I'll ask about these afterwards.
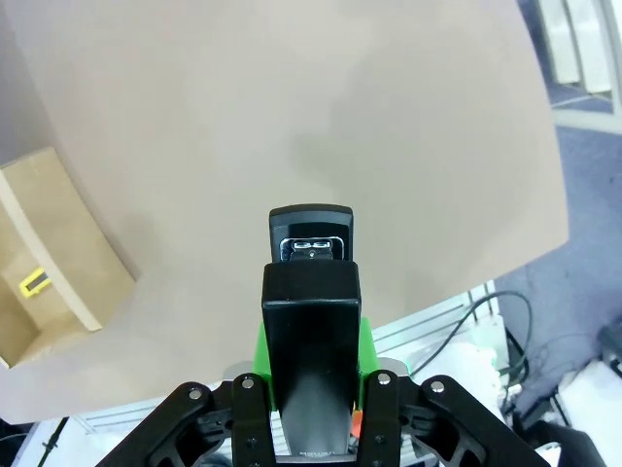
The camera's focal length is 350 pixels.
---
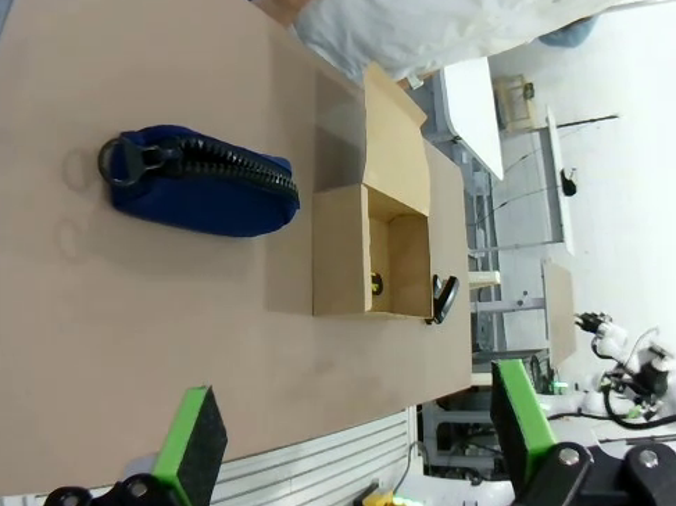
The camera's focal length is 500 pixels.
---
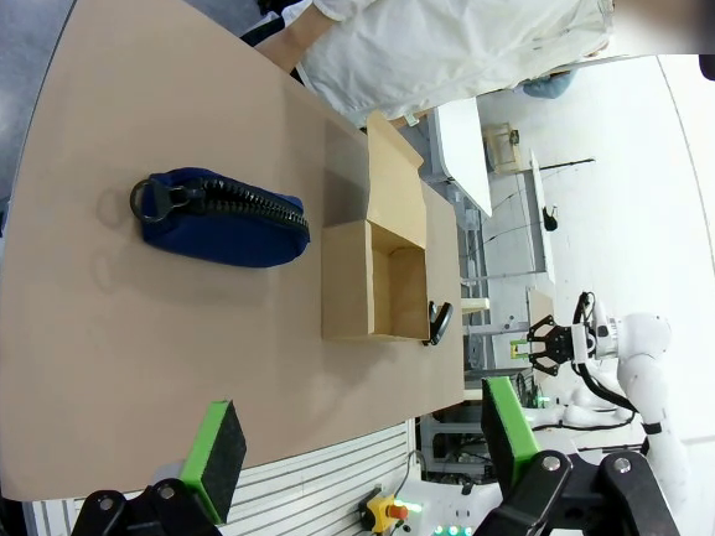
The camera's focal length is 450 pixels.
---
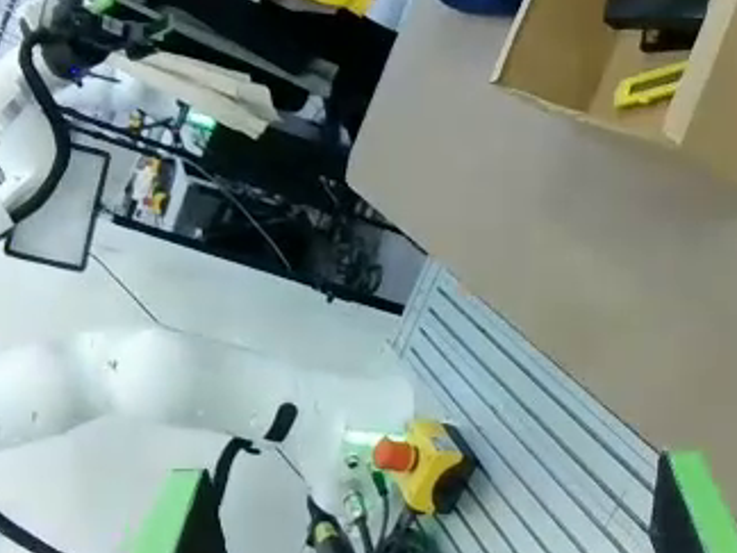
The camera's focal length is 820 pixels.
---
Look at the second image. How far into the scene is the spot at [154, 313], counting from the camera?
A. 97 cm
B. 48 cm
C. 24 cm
B
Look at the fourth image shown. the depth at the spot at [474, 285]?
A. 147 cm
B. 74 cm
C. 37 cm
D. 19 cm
B
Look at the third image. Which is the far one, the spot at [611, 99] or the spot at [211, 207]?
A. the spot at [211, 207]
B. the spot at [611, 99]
B
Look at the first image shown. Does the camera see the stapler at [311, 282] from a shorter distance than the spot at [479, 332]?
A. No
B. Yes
B
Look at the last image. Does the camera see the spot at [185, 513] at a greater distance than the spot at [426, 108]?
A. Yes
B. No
B
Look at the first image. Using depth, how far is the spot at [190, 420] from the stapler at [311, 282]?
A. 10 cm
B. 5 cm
B
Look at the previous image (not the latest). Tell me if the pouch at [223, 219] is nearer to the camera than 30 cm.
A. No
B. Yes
A
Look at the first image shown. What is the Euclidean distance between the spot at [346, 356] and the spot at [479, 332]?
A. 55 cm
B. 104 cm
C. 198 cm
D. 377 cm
A
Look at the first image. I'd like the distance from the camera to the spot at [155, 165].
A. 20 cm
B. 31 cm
B
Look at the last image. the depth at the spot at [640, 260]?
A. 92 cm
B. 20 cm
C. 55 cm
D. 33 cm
C
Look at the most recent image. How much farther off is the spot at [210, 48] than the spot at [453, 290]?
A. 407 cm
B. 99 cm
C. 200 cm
B
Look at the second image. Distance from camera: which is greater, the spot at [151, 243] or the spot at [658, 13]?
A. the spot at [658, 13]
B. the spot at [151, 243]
A
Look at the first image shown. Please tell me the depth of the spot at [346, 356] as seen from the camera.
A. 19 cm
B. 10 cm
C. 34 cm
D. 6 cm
B
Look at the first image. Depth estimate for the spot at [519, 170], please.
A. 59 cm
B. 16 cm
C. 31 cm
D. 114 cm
C
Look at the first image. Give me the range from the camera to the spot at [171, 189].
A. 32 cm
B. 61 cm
A
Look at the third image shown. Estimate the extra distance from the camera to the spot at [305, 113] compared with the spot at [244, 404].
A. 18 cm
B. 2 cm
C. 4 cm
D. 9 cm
A
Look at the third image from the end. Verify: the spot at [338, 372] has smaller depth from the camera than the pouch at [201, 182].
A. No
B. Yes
A
